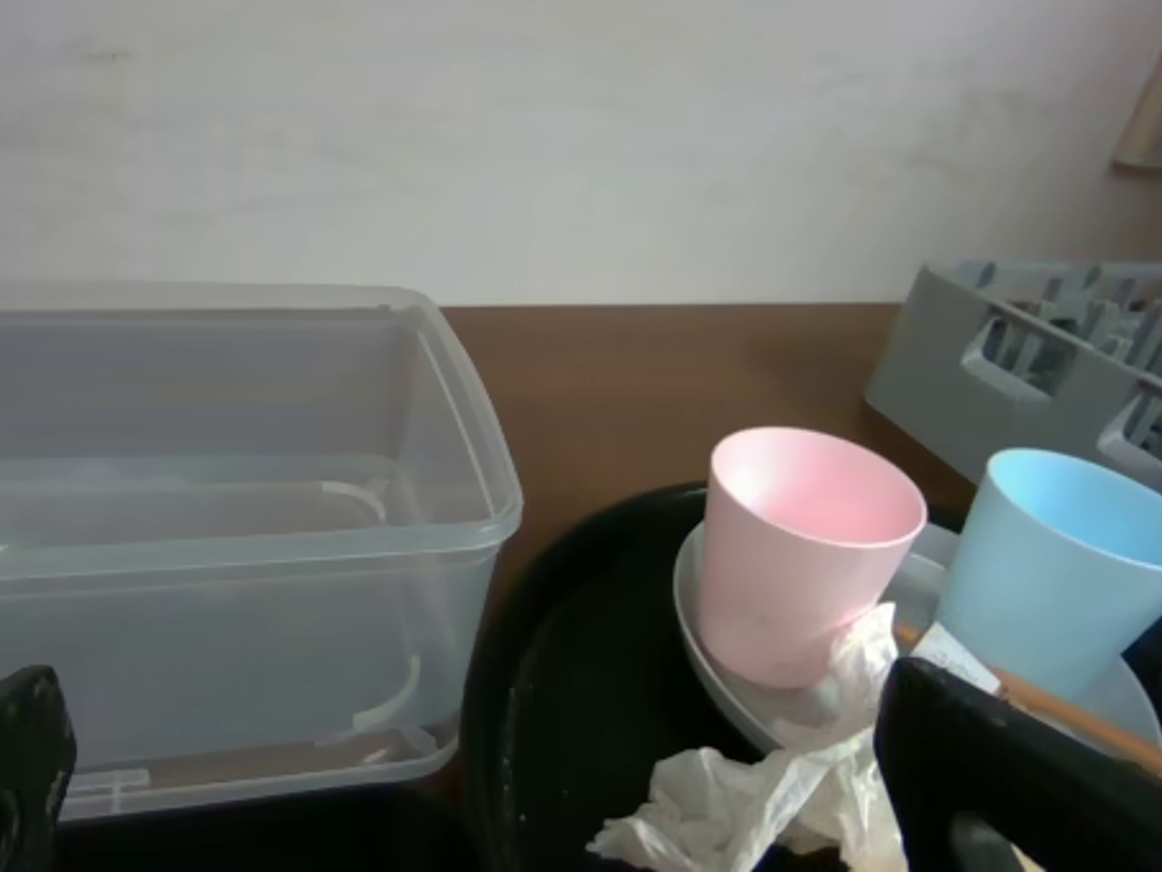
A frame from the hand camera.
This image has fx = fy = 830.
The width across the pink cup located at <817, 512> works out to 7 centimeters.
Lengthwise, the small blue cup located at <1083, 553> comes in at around 10 centimeters.
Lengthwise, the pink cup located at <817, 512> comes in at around 10 centimeters.
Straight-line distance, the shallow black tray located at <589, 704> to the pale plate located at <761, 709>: 7 centimeters.
